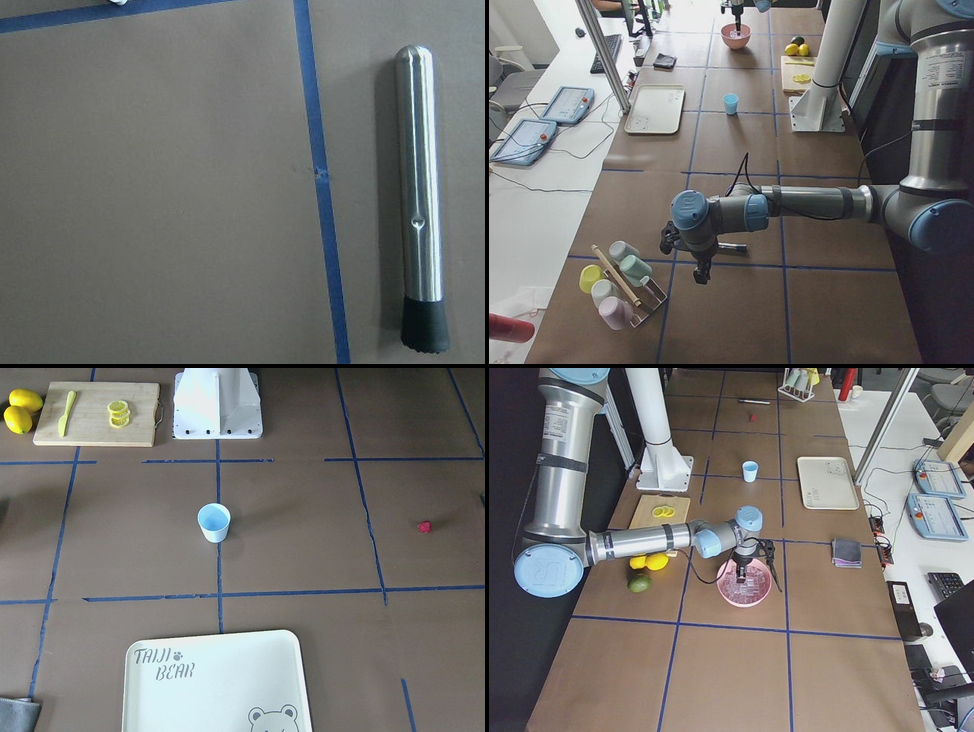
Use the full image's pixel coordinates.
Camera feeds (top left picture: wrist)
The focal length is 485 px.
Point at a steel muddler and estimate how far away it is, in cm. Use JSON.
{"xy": [417, 196], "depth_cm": 32.6}
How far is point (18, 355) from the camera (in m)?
0.352
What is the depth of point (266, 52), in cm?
33.5
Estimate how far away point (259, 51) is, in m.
0.335
